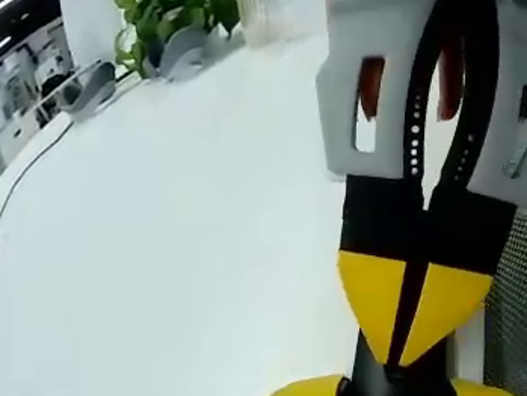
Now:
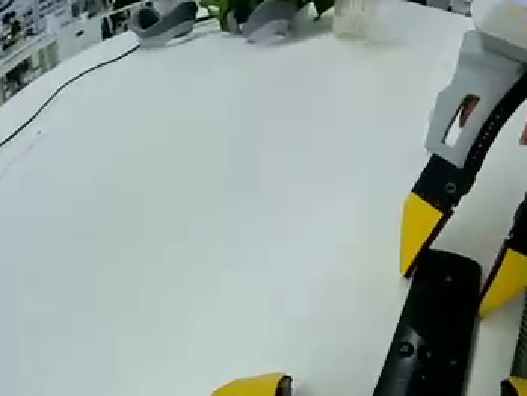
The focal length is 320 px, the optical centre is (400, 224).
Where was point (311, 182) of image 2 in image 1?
[246, 187]
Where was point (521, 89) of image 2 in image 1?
moved
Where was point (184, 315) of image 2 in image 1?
[159, 348]
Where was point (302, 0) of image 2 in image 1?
[209, 25]
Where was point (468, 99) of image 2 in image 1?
moved
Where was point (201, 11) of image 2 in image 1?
[119, 69]
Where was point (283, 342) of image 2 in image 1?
[248, 345]
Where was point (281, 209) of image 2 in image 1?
[223, 222]
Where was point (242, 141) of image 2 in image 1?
[178, 173]
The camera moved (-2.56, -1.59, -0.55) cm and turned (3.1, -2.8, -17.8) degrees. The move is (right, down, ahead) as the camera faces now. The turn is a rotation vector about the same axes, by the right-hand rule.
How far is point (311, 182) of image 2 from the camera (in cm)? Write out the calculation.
Match in image 1: (246, 187)
Lens distortion: too large to triangulate
Estimated depth ~ 22.6 cm
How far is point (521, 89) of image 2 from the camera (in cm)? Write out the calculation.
Match in image 1: it moved, so can't triangulate
Estimated depth ~ 13.2 cm
